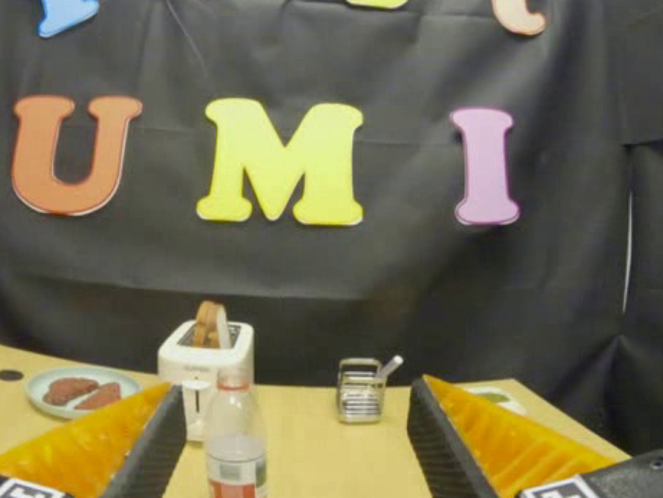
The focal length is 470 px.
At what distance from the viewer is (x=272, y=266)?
3.214 feet

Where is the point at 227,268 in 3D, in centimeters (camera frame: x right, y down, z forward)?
(-21.6, 4.9, 97.3)

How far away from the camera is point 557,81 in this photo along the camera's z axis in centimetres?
105.3

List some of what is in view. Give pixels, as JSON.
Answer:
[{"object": "small clear bottle", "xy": [235, 456]}]

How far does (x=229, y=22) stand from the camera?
1003mm

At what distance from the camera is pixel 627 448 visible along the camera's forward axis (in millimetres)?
937

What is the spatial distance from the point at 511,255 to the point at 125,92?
3.284 feet

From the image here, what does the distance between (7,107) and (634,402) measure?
1.82 m

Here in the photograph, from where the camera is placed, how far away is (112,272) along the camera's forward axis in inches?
37.47

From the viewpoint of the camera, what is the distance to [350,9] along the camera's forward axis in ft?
3.36

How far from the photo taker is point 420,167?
101.5 centimetres

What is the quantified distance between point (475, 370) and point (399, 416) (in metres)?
0.35

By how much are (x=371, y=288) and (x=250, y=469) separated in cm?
60.4

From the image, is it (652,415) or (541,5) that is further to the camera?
(541,5)

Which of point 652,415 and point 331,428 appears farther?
point 652,415

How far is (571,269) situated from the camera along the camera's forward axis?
1042mm

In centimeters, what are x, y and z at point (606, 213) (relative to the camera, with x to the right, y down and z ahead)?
(69.0, -8.2, 103.8)
